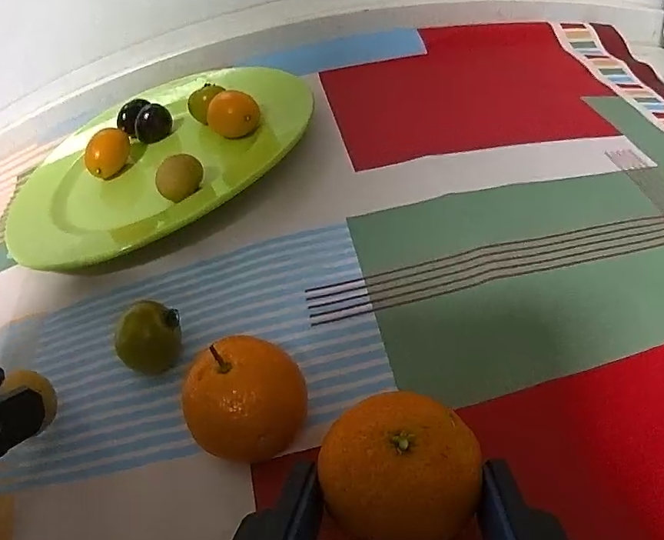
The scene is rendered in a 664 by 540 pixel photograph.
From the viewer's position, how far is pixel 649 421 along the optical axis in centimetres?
12.9

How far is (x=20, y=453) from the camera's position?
0.164 metres

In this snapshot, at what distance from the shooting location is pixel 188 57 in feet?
1.182

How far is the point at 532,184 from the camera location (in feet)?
0.742

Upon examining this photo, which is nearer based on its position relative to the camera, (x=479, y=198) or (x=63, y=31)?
(x=479, y=198)

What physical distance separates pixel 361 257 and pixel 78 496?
0.505 feet

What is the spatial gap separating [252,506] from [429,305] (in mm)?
100

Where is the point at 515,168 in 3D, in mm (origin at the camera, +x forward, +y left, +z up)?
(238, -96, 57)

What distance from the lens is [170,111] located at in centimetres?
34.1

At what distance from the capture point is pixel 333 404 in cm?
15.8

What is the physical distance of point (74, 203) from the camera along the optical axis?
283mm

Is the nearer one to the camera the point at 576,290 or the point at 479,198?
the point at 576,290

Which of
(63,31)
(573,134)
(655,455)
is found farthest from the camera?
(63,31)

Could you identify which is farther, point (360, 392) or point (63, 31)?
point (63, 31)

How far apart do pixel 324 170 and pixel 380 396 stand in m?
0.169

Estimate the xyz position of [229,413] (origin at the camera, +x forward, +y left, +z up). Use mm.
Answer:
(130, 30, -40)

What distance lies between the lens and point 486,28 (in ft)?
1.202

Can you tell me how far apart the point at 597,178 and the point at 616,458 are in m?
0.160

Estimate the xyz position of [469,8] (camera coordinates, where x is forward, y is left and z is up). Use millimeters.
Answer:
(363, -110, 238)

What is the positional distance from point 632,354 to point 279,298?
0.468 feet

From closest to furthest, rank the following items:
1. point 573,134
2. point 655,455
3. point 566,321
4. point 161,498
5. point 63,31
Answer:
1. point 655,455
2. point 161,498
3. point 566,321
4. point 573,134
5. point 63,31

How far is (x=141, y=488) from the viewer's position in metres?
0.146

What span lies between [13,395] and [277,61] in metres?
0.320
